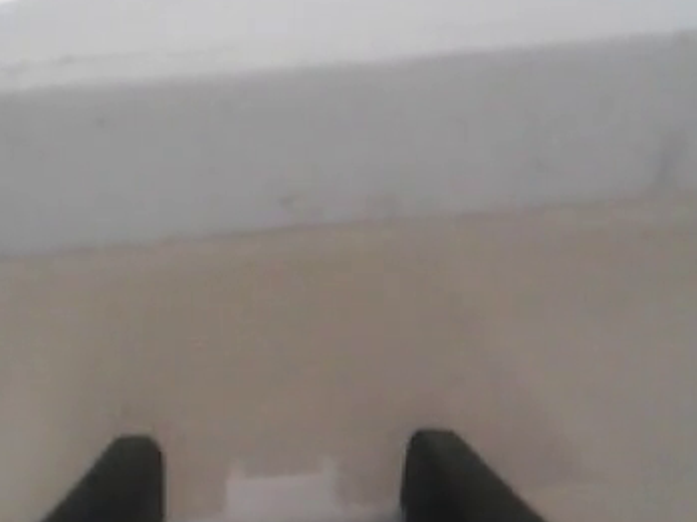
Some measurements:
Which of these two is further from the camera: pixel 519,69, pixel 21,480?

Pixel 21,480

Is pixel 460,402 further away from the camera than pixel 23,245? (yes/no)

Yes

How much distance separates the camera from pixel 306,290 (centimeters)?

Approx. 11.5cm

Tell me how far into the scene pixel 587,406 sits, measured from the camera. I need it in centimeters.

Approx. 12.8cm

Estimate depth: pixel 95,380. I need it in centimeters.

Approx. 12.1cm

